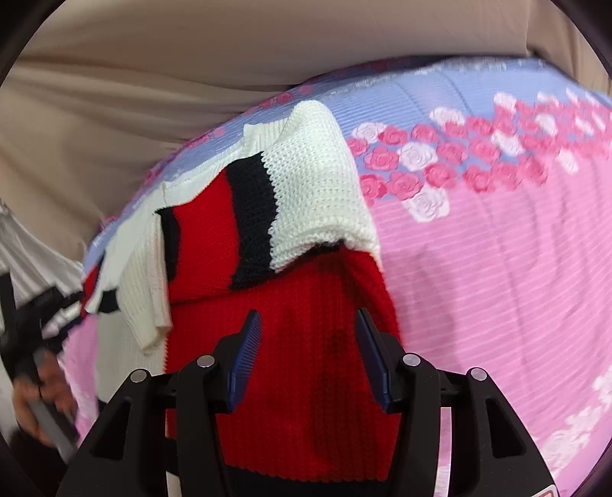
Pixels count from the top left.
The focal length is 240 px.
Q1. is the point at 336,164 further away than 11 cm from cam
Reply YES or NO.
A1. YES

Q2. is the point at 428,220 further away than 9 cm from cam
Reply YES or NO.
A2. YES

Q3. is the point at 264,382 further away than 8 cm from cam
Reply YES or NO.
A3. YES

Q4. is the point at 412,288 further away than 30 cm from cam
Reply YES or NO.
A4. NO

Q5. is the point at 198,388 further away than 3 cm from cam
Reply YES or NO.
A5. YES

Q6. is the point at 326,336 further away than 7 cm from cam
Reply YES or NO.
A6. YES

